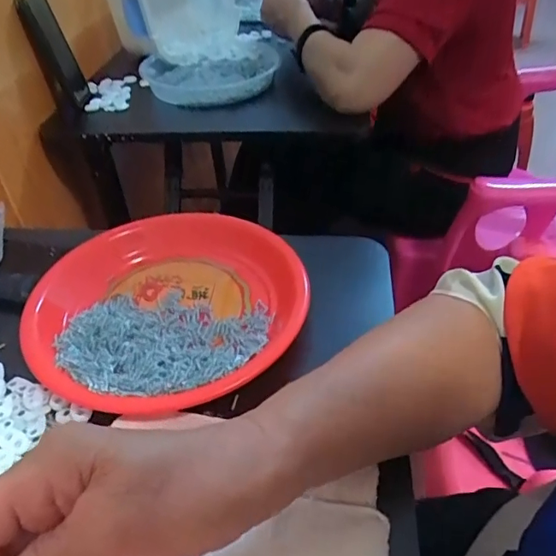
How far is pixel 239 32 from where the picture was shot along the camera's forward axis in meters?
0.94

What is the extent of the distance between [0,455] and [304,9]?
2.082ft

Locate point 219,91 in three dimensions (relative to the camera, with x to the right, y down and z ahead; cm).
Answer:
(-9.1, -29.1, 76.5)

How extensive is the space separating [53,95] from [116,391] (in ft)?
1.94

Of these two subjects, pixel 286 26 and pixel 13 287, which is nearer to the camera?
pixel 13 287

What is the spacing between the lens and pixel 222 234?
0.48m

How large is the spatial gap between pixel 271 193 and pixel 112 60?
18.01 inches

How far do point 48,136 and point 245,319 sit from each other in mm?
545

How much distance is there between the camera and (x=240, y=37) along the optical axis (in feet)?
3.04

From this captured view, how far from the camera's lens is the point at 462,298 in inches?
12.72

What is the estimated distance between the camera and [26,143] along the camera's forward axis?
71.7cm

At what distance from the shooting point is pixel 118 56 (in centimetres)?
96.8

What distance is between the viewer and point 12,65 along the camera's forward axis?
2.231 feet

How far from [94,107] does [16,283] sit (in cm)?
39.3

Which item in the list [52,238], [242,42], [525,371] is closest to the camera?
[525,371]

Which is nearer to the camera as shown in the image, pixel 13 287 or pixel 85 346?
pixel 85 346

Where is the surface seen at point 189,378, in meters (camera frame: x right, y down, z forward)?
(-0.063, 0.072, 0.351)

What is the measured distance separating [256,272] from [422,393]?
21.6 centimetres

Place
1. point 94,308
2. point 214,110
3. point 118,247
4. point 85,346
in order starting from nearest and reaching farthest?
point 85,346 → point 94,308 → point 118,247 → point 214,110

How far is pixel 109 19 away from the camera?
896 mm

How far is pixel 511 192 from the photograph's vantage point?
0.78 metres

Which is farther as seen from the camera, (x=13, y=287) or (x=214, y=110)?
(x=214, y=110)

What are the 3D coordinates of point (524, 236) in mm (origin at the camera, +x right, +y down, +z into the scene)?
(437, -73, 870)
